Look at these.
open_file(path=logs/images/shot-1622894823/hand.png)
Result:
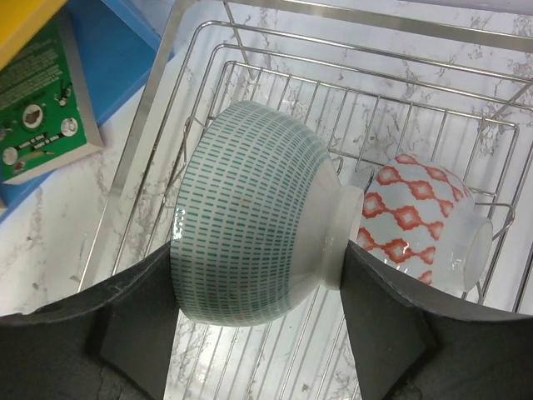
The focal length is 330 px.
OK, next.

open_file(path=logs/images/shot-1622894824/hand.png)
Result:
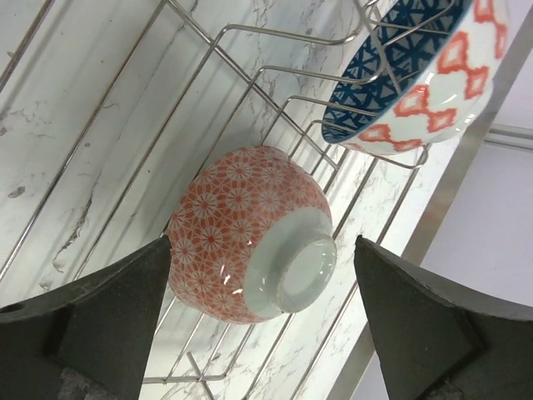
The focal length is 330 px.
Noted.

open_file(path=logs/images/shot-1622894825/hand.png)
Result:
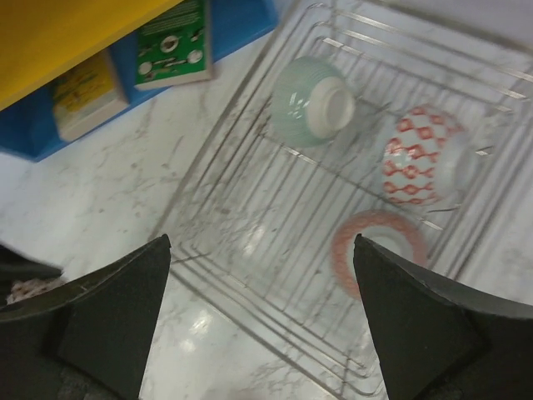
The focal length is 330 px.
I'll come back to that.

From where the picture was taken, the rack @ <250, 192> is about 0.489 m away.
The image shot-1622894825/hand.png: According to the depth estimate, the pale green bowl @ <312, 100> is 0.362 m from the camera.
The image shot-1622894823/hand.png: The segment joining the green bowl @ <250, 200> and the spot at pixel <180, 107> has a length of 0.300 m.
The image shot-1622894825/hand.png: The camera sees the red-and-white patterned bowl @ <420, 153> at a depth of 0.319 m.
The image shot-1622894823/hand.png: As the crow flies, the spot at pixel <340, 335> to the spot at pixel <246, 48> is 0.293 m.
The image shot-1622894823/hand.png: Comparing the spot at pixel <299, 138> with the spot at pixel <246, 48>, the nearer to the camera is the spot at pixel <299, 138>.
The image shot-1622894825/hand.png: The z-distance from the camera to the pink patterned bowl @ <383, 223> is 0.368 m.
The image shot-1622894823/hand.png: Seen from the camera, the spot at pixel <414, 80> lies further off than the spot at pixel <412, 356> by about 0.246 m.
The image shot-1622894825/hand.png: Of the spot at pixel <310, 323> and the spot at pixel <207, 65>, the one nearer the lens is the spot at pixel <310, 323>.
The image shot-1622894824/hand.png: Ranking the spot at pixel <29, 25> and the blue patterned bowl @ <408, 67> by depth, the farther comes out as the blue patterned bowl @ <408, 67>.
